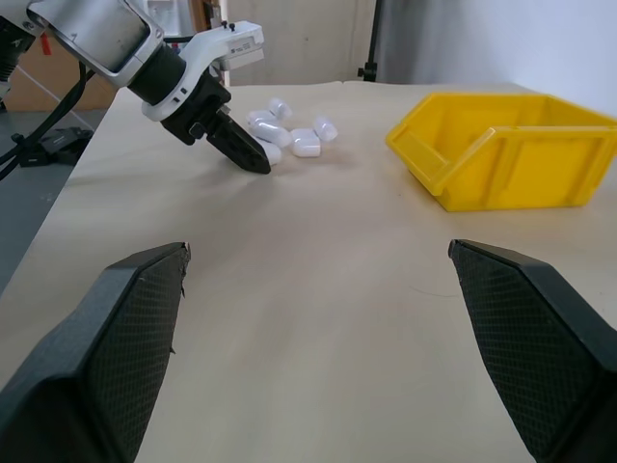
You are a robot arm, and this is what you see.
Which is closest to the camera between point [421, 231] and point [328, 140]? point [421, 231]
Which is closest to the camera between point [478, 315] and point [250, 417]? point [478, 315]
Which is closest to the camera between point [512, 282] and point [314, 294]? point [512, 282]
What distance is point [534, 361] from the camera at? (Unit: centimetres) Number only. 6.8
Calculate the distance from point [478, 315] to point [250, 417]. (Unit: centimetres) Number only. 11.8
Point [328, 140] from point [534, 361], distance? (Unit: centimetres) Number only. 37.6
